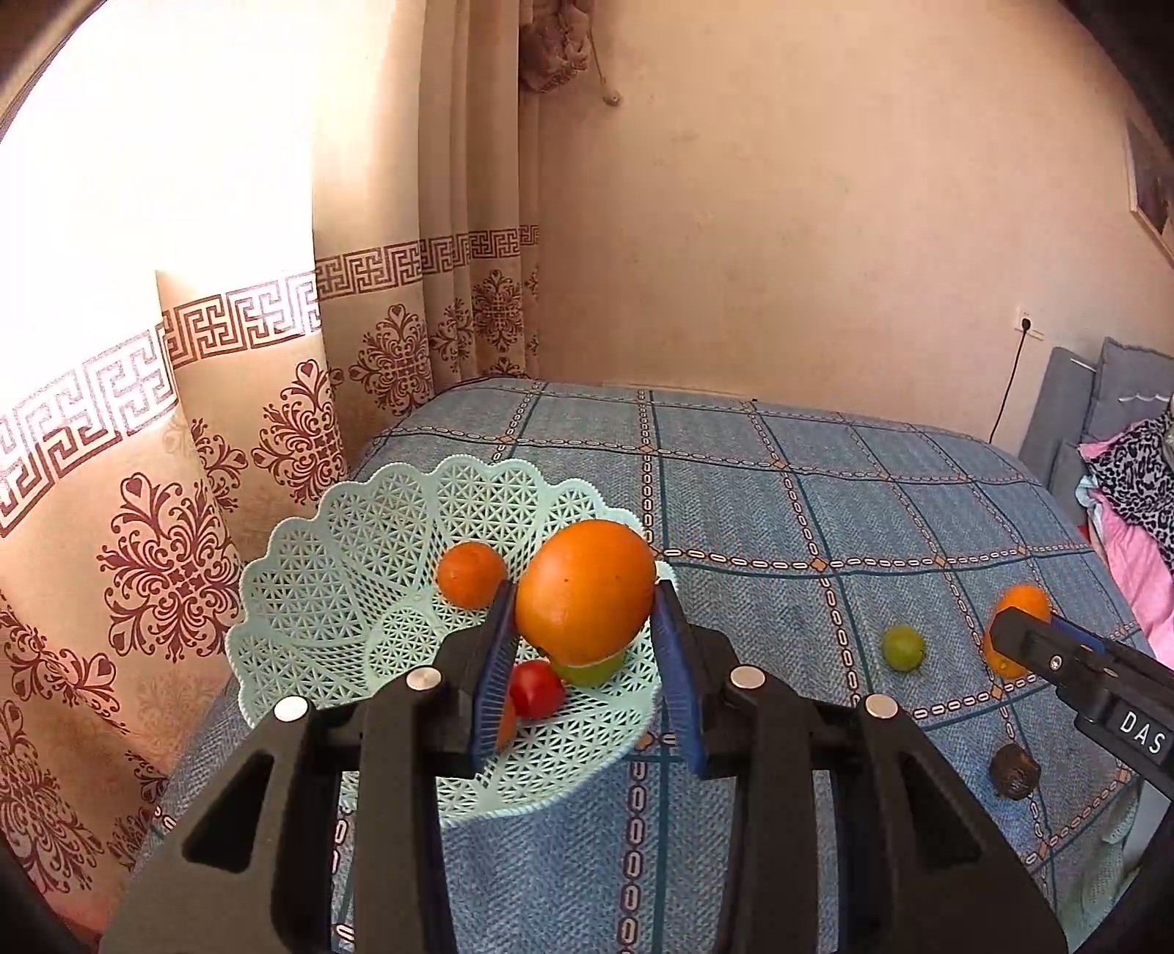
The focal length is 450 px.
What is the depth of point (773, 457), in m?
0.401
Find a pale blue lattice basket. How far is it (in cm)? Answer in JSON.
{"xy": [344, 607], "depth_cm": 22.4}
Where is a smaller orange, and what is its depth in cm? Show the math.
Location: (470, 571)
Edges: (452, 604), (486, 544)
Size in the image = √((486 − 452)² + (604 − 544)²) = 69 px
True size ≈ 3.7 cm
Depth = focal length × true size / size in the image = 450 × 3.7 / 69 = 24.1 cm
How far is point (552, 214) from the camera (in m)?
0.936
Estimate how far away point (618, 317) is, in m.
1.061
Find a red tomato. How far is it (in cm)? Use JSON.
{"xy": [536, 690], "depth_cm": 18.4}
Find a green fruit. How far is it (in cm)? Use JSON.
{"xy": [902, 647], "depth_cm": 20.2}
